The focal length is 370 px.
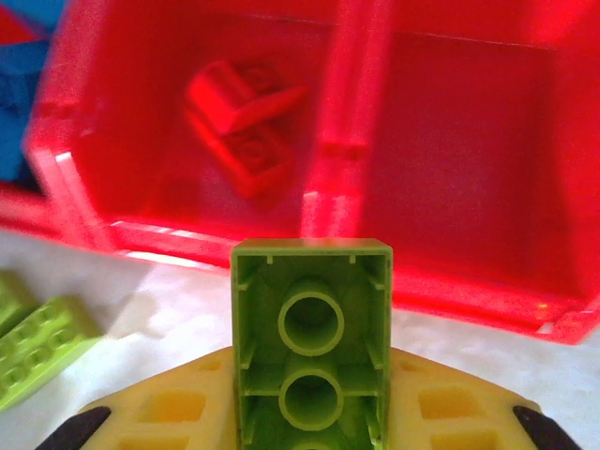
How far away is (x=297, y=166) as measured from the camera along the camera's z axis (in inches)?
8.62

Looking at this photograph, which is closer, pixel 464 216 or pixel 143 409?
pixel 143 409

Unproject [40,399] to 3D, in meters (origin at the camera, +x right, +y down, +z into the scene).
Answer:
(-0.153, 0.101, 0.215)

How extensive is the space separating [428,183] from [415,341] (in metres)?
0.090

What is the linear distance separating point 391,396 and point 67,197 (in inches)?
6.58

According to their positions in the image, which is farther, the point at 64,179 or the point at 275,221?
the point at 275,221

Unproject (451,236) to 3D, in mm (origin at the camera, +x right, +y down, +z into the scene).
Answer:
(85, 4, 207)

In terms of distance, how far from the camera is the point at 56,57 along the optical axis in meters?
0.158

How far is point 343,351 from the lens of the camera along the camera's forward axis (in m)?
0.081

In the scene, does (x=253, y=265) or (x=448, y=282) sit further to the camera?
(x=448, y=282)

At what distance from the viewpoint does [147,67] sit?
195 mm

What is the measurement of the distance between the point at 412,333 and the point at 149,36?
0.696 feet

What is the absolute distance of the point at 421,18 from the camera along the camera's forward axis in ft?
0.685

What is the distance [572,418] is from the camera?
7.48 inches

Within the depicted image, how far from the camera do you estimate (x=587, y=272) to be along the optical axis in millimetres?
154

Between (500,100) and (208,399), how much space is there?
22.7 centimetres

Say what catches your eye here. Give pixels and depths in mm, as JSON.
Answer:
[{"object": "lime brick", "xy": [311, 328], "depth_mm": 81}, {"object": "red tray", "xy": [450, 281], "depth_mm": 162}]

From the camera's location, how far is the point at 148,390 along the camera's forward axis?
0.069m
